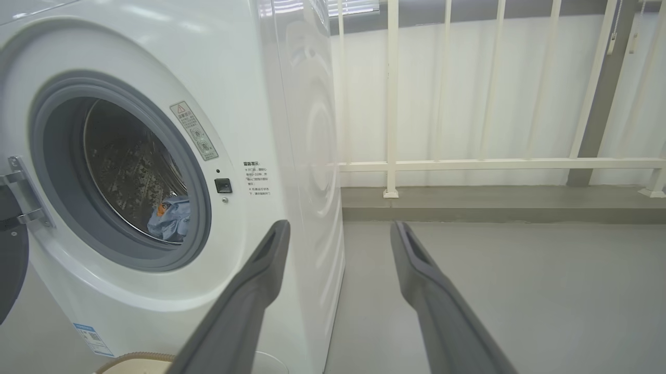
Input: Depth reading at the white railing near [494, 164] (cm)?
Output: Around 117.3 centimeters.
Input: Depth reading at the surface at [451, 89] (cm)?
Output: Around 112.2 centimeters.
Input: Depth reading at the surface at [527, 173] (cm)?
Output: Around 126.6 centimeters.
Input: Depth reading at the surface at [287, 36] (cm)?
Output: Around 33.8 centimeters.
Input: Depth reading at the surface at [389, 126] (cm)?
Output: Around 116.9 centimeters.
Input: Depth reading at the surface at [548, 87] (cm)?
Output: Around 106.6 centimeters.
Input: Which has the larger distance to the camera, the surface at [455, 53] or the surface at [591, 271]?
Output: The surface at [455, 53].
